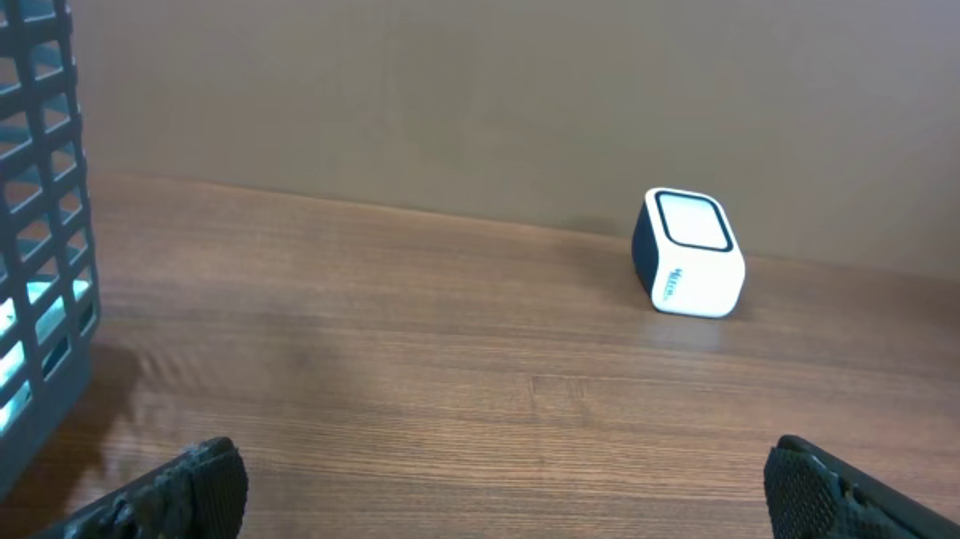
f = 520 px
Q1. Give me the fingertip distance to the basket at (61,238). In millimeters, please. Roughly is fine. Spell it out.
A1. Two hundred seventy-four millimetres.

